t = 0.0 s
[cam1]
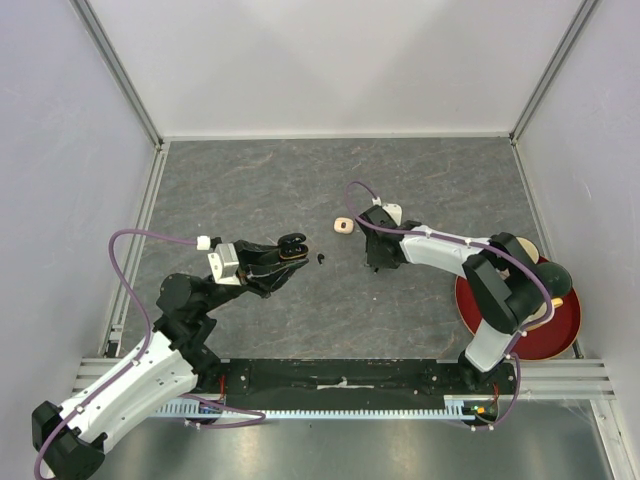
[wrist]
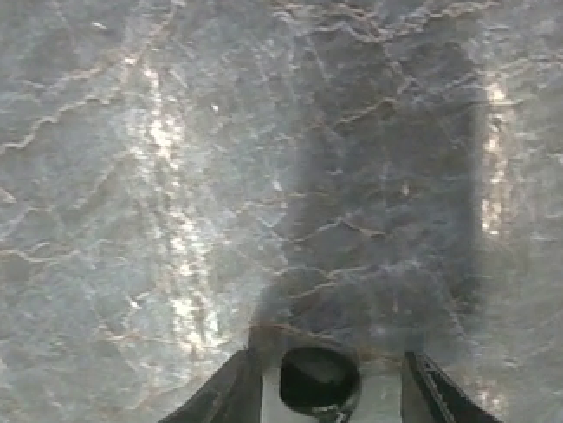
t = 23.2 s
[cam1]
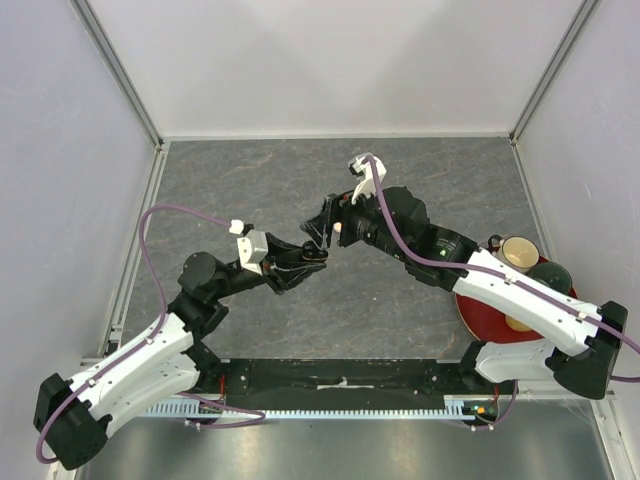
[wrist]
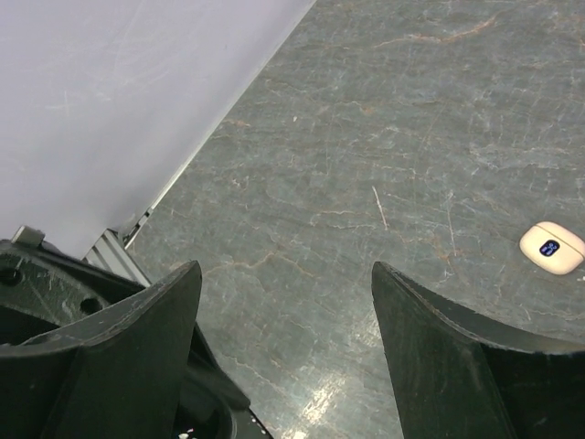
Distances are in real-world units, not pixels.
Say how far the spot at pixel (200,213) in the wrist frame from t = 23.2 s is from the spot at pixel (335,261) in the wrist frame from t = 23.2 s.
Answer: I get 26.7 cm.
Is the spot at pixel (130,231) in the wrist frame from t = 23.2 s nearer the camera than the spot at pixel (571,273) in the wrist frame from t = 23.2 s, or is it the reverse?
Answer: The spot at pixel (571,273) in the wrist frame from t = 23.2 s, by the look of it.
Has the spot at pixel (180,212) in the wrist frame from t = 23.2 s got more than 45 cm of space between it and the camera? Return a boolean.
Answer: true
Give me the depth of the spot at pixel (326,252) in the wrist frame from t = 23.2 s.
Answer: Estimated at 49.1 cm.
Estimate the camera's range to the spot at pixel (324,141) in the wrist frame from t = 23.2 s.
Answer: That's 56.6 cm.
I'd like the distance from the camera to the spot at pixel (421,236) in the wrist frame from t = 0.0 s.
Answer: I'd say 13.9 cm.
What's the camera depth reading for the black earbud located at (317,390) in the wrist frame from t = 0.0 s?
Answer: That's 14.7 cm.
